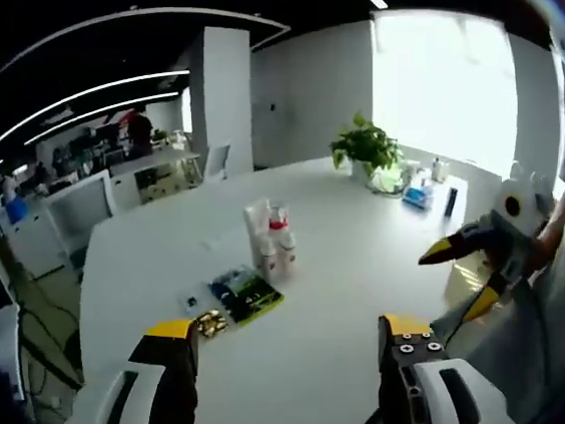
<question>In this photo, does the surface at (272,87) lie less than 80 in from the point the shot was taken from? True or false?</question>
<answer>false</answer>
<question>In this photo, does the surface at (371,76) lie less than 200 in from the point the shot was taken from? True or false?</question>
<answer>true</answer>
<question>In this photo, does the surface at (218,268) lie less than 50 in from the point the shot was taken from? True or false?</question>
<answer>true</answer>
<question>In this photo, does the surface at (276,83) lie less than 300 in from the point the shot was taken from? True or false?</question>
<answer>true</answer>
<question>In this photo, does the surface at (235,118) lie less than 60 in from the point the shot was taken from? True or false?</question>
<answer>false</answer>
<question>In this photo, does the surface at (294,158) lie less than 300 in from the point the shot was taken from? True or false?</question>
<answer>true</answer>
